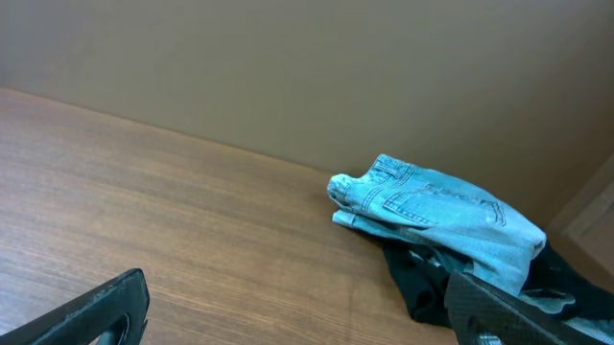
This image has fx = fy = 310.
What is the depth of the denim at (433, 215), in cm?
38.4
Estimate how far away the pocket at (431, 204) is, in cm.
43.1
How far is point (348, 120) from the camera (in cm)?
58.0
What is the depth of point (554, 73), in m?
0.505
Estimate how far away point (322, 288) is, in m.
0.350
